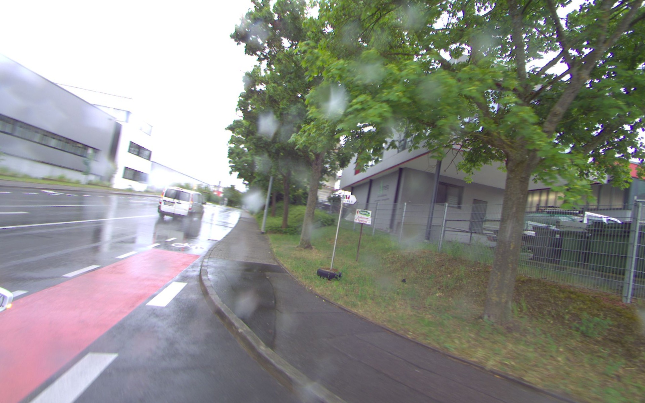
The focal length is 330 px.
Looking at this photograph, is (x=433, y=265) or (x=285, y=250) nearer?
(x=433, y=265)

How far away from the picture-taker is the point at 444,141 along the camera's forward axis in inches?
179

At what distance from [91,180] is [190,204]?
2569cm

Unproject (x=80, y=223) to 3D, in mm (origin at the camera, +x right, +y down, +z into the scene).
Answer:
(-7938, 416, 10789)

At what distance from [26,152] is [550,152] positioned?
39841mm

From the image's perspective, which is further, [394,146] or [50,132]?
[50,132]

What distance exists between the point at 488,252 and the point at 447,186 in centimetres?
1099

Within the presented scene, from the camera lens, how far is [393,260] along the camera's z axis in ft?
33.3

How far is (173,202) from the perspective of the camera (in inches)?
721

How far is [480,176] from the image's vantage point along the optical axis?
1705 centimetres

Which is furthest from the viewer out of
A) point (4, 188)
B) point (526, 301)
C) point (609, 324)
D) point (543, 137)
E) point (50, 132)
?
point (50, 132)

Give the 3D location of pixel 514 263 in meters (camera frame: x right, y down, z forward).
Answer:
(2.97, 0.80, 5.16)

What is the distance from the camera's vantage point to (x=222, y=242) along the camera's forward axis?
12.5 m

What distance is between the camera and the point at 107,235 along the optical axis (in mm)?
9653

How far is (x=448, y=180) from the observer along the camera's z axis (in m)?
18.4

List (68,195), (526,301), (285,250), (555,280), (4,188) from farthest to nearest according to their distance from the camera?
(68,195), (4,188), (285,250), (555,280), (526,301)

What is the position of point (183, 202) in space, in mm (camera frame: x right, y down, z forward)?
(-7815, -433, 18446)

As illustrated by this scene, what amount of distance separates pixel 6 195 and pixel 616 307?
21.9 m

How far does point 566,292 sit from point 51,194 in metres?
25.1

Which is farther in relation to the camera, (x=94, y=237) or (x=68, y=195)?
(x=68, y=195)

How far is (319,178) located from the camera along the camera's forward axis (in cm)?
1227

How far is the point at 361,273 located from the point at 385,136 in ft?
15.3

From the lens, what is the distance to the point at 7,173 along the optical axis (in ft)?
87.0
